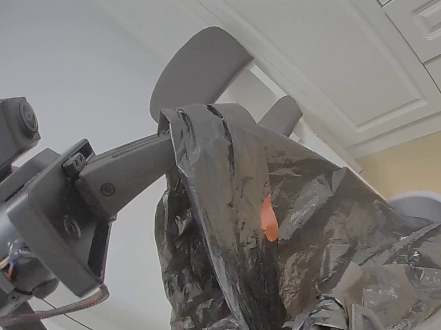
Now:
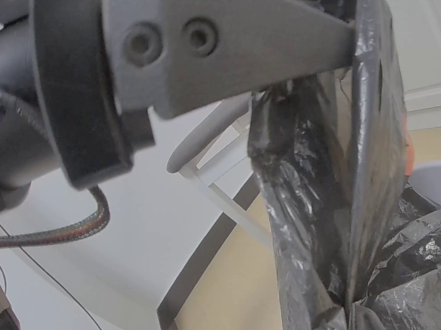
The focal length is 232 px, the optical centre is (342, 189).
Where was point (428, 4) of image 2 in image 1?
[378, 40]
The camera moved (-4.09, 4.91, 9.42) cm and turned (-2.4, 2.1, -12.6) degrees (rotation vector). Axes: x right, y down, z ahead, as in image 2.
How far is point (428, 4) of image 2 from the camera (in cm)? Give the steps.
Same point in image 1: (378, 40)
Lens distortion: too large to triangulate
Depth by eye ≈ 44.4 cm
